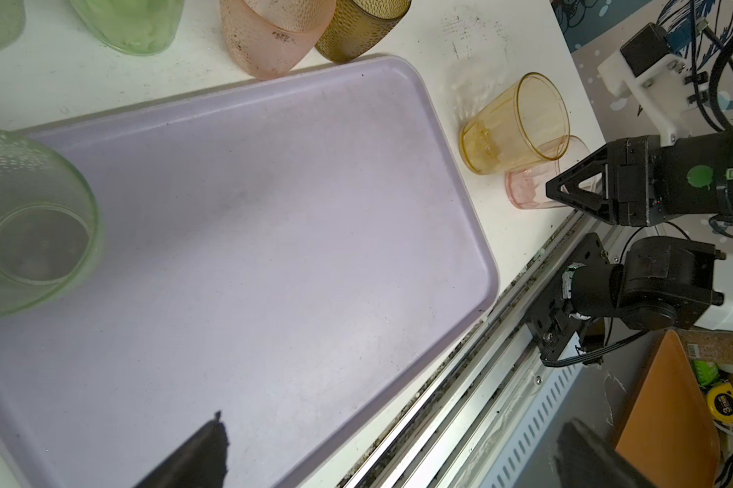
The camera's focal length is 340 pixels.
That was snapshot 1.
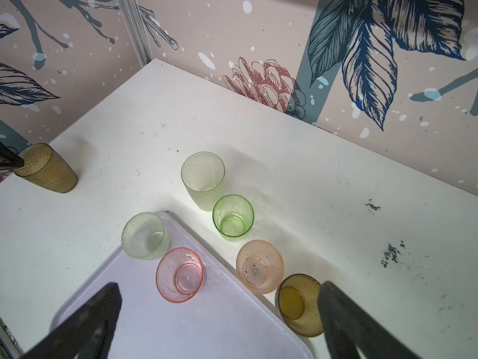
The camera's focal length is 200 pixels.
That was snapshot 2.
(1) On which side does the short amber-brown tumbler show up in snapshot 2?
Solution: left
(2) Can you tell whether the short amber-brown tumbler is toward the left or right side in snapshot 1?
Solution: right
